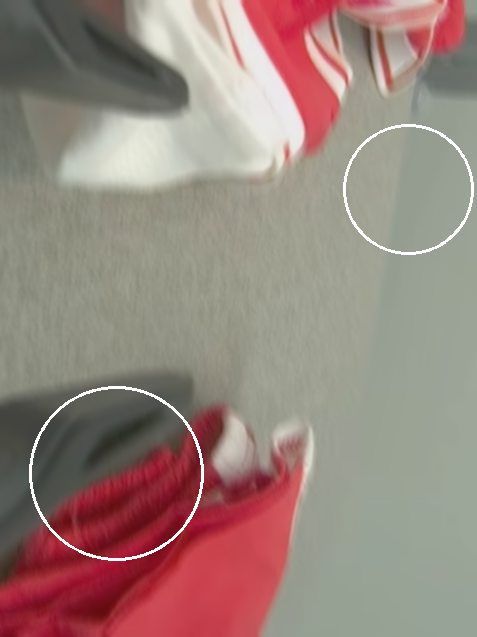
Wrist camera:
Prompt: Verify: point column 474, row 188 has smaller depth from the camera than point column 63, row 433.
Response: No.

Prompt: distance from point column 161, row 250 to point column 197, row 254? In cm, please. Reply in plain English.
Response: Estimated: 2.0 centimetres.

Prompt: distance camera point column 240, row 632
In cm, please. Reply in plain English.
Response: Close to 27.5 centimetres.

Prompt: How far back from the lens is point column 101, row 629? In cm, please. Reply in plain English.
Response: The camera is 19.8 centimetres from point column 101, row 629.

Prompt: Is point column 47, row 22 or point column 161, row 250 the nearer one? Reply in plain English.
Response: Point column 47, row 22 sits closer.

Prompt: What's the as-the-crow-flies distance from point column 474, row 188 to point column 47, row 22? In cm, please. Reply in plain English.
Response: 63.3 centimetres

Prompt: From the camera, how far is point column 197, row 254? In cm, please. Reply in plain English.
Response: Close to 25.3 centimetres.

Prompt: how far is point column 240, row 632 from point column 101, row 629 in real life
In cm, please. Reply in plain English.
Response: approx 9.2 centimetres

